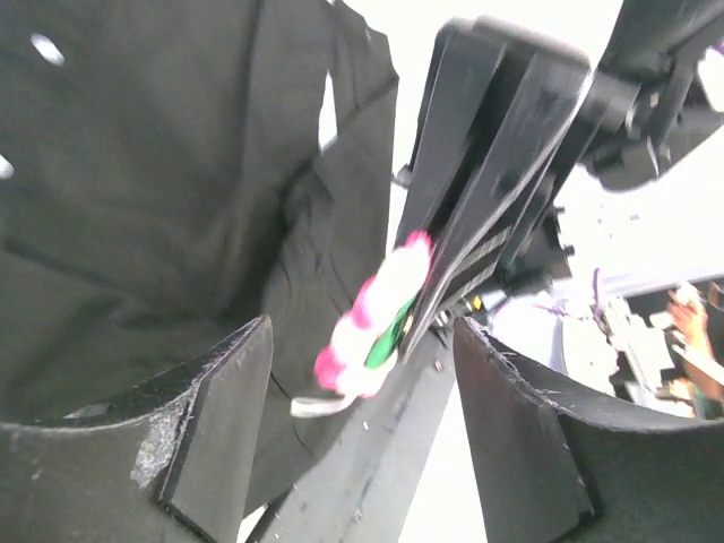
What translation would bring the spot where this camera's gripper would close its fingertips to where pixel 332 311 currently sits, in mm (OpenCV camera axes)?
(-27, 13, 222)

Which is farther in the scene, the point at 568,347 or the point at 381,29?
the point at 568,347

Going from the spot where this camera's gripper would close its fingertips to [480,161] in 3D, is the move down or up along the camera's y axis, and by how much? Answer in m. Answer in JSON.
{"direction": "up", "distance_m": 0.063}

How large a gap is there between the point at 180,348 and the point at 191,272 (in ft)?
0.209

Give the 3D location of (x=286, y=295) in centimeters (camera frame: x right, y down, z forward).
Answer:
(-5.5, 1.4, 30.7)

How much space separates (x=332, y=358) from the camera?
0.519 feet

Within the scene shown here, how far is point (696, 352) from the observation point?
4.421ft

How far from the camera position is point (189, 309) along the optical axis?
0.276 metres

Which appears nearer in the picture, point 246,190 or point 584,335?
point 246,190

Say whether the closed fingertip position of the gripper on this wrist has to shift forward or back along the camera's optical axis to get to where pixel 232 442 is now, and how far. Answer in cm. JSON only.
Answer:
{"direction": "back", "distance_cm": 4.1}

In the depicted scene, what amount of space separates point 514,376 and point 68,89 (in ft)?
0.958

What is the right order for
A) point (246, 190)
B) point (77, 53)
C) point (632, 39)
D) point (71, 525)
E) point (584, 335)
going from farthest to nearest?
point (584, 335)
point (246, 190)
point (77, 53)
point (632, 39)
point (71, 525)

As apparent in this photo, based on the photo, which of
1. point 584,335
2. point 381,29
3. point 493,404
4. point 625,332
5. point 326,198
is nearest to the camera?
point 493,404

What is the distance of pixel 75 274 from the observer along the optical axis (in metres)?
0.230

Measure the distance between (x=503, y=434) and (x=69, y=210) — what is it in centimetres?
24.9

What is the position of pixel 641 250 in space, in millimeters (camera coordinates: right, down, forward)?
(270, -24, 429)

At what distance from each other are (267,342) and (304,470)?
19.7cm

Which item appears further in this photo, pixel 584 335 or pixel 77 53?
pixel 584 335

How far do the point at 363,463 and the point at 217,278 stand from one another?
0.191m

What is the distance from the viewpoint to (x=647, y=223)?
16.55 inches

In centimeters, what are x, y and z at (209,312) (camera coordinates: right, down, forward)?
(-10.1, 2.4, 28.5)

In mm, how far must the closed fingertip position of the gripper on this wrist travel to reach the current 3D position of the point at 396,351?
42

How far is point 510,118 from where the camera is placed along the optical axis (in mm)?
163

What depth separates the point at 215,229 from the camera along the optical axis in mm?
303

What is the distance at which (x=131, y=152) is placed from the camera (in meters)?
0.277

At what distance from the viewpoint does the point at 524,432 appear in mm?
84

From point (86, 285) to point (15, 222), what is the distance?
0.146 feet
